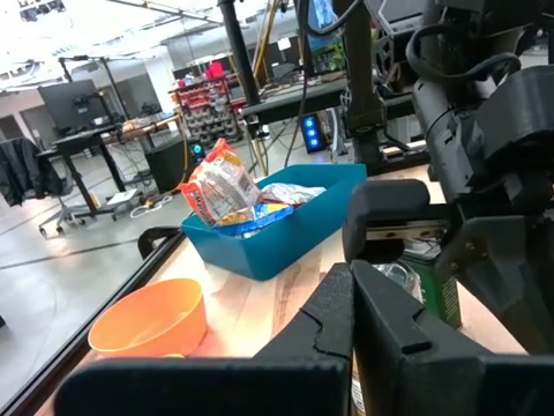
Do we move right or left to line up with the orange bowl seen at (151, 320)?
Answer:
Left!
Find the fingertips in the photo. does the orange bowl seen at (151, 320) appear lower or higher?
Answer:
The orange bowl seen at (151, 320) is lower in the photo.
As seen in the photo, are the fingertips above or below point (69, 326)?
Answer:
In the photo, the fingertips are above point (69, 326).
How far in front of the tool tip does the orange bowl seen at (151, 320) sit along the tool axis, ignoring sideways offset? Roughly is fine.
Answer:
0.27 m more.
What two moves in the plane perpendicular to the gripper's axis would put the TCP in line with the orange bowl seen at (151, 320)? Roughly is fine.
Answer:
It's 0.20 m left and 0.21 m down in the gripper's frame.
